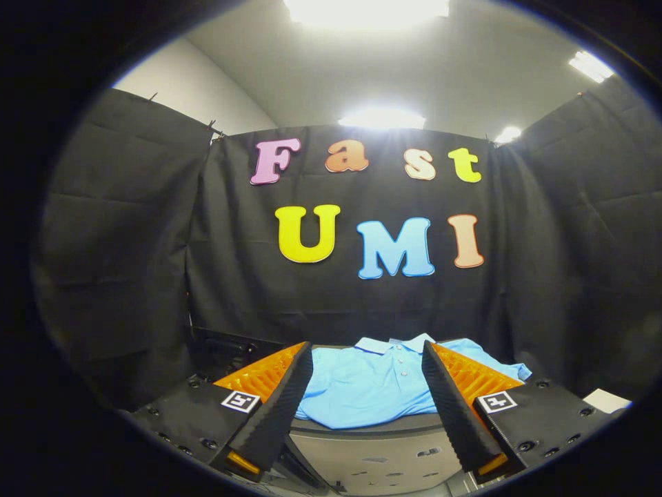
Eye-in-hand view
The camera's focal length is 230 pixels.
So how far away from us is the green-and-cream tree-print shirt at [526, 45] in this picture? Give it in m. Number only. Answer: Can't see any green-and-cream tree-print shirt.
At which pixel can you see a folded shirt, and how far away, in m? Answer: [367, 386], 0.284 m
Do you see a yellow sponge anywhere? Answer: No.
